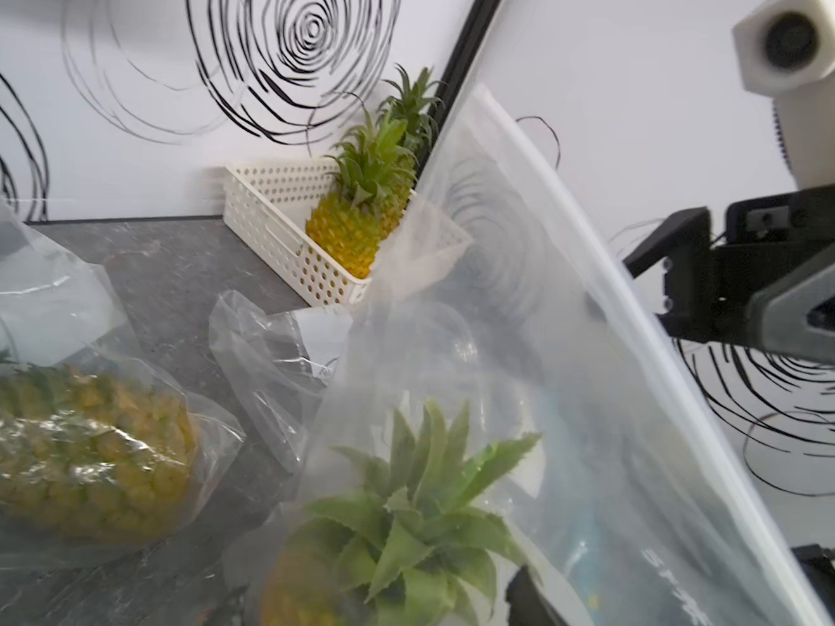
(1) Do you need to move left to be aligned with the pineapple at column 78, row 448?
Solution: Yes.
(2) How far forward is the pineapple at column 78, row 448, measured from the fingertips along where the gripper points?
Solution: Around 5.0 inches.
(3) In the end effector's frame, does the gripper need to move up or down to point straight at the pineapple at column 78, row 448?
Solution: Down.
